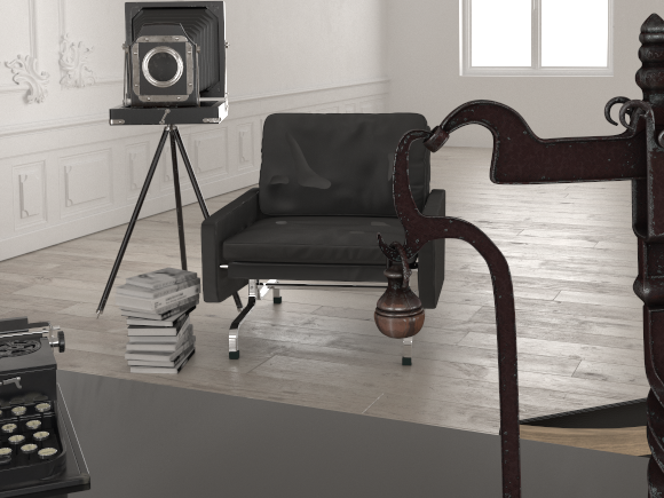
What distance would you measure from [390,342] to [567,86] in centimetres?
734

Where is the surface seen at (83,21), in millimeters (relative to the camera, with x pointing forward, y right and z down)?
(6673, -1676, -1523)

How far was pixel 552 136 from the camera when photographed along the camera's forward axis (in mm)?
11297

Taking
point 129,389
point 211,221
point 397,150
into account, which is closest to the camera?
point 397,150

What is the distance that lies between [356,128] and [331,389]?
141cm

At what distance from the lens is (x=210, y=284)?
424cm

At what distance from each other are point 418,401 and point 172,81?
189 cm

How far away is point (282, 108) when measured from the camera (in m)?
9.42

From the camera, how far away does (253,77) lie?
891 centimetres

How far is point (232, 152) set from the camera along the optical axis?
8.67m

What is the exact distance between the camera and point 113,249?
6.50 meters

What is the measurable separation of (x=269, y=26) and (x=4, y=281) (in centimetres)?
422

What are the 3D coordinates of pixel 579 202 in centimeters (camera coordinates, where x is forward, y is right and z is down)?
(794, 194, -37)

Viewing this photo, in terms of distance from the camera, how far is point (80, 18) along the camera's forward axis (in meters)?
6.65

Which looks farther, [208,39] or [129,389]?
[208,39]

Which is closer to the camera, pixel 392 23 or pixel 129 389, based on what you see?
pixel 129 389

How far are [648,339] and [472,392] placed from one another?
10.5 ft

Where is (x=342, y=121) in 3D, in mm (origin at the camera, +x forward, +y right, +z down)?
(4859, 52, -612)

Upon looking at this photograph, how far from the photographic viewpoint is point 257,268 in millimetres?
4195

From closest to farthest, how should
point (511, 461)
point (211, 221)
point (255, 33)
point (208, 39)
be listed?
point (511, 461), point (211, 221), point (208, 39), point (255, 33)

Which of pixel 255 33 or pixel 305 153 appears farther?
pixel 255 33

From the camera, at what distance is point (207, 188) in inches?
327

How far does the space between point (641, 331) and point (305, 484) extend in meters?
3.79
